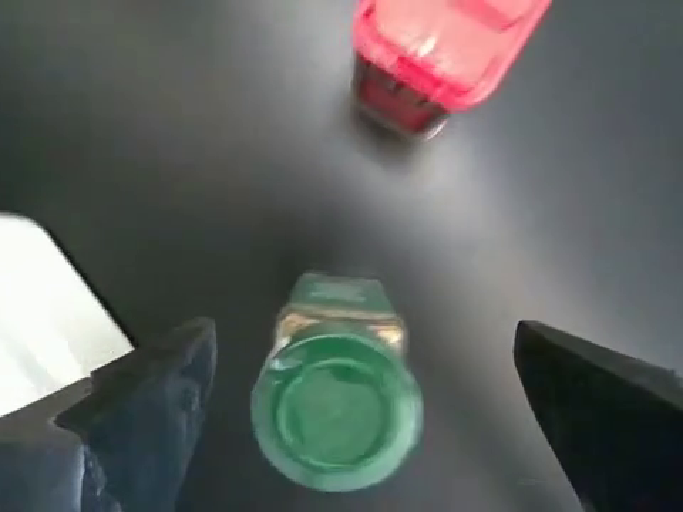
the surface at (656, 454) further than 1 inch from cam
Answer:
Yes
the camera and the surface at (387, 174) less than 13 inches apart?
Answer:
Yes
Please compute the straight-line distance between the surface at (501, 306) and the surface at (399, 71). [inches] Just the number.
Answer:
5.3
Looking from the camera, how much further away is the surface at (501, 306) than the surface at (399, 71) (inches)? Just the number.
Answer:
3.6
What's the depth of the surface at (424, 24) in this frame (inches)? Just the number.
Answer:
5.3
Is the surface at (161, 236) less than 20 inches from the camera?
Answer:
Yes
